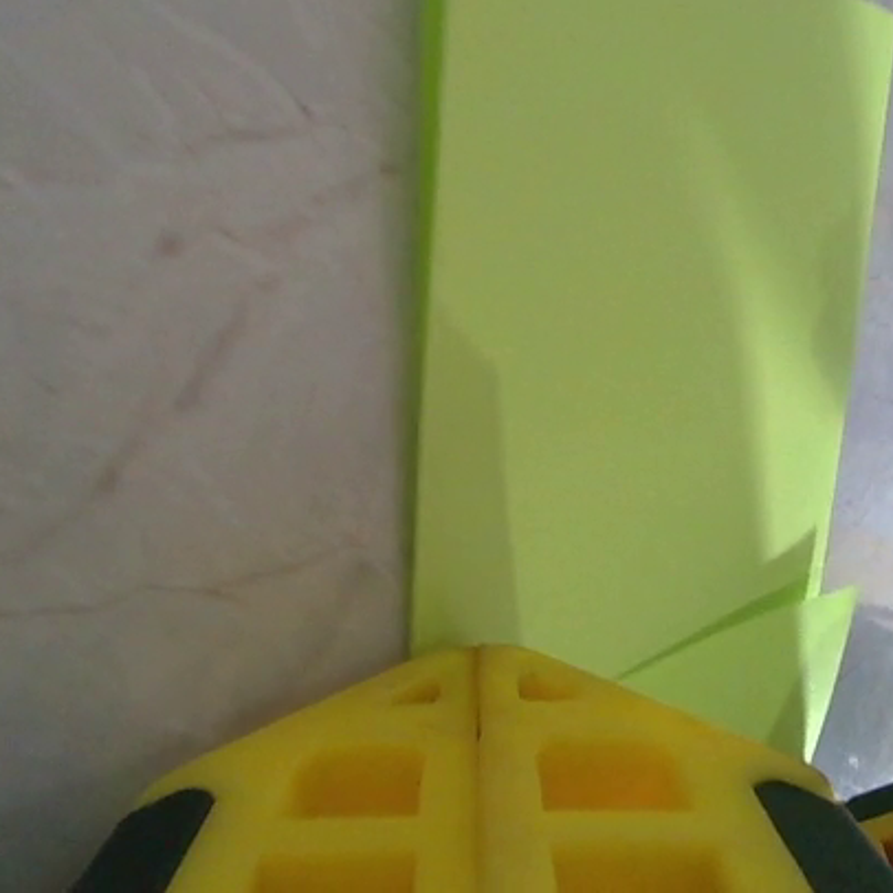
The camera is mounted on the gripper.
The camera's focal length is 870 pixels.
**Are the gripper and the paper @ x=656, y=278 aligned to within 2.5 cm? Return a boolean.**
false

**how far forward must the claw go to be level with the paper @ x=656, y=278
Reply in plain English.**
The gripper's remaining advance to be level with the paper @ x=656, y=278 is 2.9 cm.

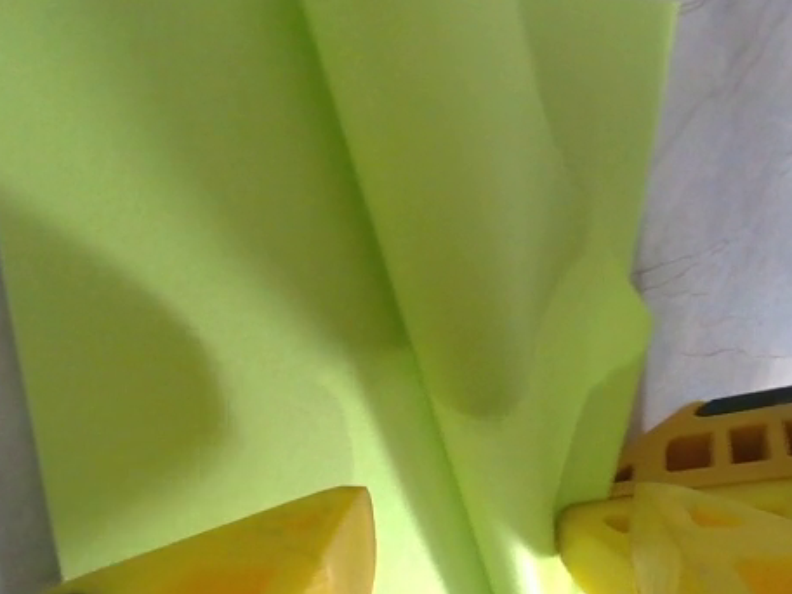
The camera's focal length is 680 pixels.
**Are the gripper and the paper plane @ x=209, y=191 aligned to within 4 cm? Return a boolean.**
false

